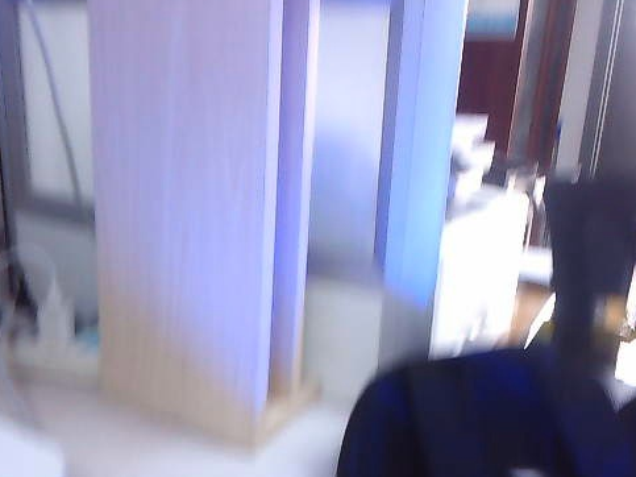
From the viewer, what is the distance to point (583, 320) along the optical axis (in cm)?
71.2

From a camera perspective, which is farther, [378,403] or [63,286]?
[63,286]

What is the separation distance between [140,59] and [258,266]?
0.214 m

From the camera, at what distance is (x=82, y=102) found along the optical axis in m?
0.773

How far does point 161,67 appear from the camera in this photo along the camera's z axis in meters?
0.542

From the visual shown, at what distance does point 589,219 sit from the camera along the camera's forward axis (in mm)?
734

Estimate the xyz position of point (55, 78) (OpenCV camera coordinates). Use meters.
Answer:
(-0.326, -0.200, 0.784)

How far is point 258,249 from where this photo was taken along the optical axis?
0.519 meters

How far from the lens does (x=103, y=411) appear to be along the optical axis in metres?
0.617

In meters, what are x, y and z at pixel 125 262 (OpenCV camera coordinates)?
(-0.190, 0.025, 0.611)

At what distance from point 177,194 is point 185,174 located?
2.1cm

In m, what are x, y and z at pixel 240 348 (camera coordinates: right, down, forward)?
(-0.070, 0.100, 0.548)

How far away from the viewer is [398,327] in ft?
1.975

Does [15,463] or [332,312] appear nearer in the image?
[15,463]

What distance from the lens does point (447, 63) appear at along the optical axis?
53.1 cm

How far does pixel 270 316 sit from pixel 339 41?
0.268m

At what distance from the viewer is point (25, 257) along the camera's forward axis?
0.819 m

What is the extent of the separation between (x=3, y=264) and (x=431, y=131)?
544mm

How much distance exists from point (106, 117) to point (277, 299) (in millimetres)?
237

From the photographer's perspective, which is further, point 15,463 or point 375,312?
point 375,312

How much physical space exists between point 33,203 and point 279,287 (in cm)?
42.9
